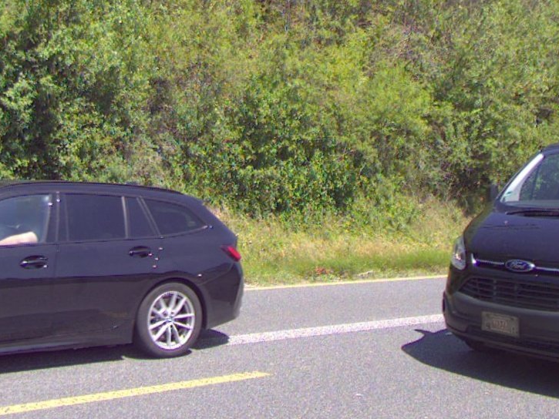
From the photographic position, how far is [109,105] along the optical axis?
14.0 meters

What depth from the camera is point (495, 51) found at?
23.1 meters

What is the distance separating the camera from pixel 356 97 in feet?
58.8

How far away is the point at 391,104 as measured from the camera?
2065 cm

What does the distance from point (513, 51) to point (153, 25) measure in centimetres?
1140

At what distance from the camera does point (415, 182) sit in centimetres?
2025

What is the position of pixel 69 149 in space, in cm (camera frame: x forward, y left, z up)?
(1285, 368, 100)

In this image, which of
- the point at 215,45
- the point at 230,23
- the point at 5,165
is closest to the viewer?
the point at 5,165

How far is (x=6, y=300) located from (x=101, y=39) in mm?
9341

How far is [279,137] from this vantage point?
1588 cm

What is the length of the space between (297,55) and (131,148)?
20.5ft

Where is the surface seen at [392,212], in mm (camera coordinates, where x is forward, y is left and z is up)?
(17908, -2468, -59)

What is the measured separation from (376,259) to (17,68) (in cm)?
700

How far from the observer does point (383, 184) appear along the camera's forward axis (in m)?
18.4

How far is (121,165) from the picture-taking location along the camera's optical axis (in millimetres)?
13748

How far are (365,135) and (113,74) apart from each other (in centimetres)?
629

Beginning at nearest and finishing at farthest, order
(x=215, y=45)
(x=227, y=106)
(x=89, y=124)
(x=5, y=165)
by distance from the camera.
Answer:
1. (x=5, y=165)
2. (x=89, y=124)
3. (x=215, y=45)
4. (x=227, y=106)

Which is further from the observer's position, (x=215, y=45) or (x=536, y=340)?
(x=215, y=45)

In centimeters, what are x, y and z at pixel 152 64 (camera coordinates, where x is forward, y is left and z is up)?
(1436, 245, 270)

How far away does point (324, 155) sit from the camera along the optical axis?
1797cm

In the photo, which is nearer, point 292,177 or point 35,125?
point 35,125

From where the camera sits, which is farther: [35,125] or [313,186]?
[313,186]

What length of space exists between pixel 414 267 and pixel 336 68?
6944 millimetres
